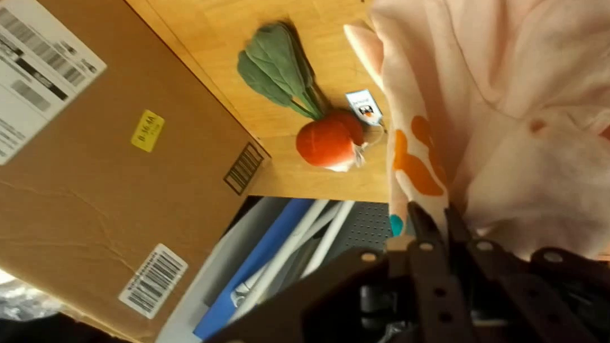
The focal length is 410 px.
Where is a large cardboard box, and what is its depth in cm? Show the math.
Pixel: (137, 171)
Edge pixels: (7, 271), (152, 31)
Apparent size = sqrt((152 - 7)^2 + (271 - 31)^2) = 280 px
Real size ≈ 31.1 cm
Depth = focal length * real size / apparent size = 410 * 31.1 / 280 = 45.5 cm
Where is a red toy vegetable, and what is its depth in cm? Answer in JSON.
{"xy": [327, 140], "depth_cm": 47.0}
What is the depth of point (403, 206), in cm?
16.9
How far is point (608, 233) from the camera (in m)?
0.161
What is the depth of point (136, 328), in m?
0.475
